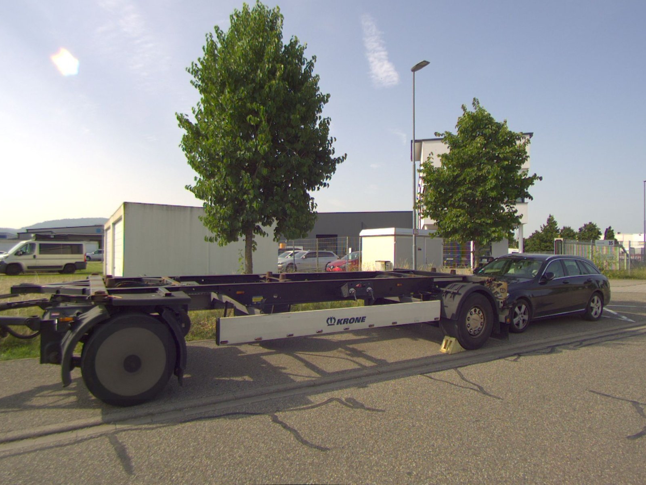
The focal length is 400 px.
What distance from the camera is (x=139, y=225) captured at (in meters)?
13.8

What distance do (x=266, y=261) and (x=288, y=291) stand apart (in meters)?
11.3

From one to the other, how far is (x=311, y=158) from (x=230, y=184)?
1.86 metres

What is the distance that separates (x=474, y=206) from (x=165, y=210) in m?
10.4

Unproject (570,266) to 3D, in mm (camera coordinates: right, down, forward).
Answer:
(5794, 537, 9645)

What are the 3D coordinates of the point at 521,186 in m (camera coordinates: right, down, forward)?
(5.45, -1.49, 11.30)

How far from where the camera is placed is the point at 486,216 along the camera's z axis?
439 inches

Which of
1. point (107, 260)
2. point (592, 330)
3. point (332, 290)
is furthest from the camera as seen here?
point (107, 260)

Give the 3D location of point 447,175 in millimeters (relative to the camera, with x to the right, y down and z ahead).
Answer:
(3511, -1834, 11516)

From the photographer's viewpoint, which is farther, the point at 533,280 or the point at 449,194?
the point at 449,194

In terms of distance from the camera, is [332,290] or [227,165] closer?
[332,290]

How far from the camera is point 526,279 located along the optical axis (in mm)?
8293

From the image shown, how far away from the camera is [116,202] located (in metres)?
14.4

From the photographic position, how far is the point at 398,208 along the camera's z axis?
70.1m

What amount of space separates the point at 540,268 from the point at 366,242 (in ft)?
31.9

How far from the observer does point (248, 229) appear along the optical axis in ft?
26.1

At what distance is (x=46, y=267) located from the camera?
2470 cm

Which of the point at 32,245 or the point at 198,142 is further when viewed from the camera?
the point at 32,245

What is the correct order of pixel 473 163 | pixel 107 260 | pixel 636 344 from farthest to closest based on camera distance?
pixel 107 260
pixel 473 163
pixel 636 344

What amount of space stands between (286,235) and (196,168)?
2513 mm

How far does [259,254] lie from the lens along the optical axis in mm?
16197

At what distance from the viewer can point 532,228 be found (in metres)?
75.5

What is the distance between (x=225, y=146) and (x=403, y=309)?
4060 mm
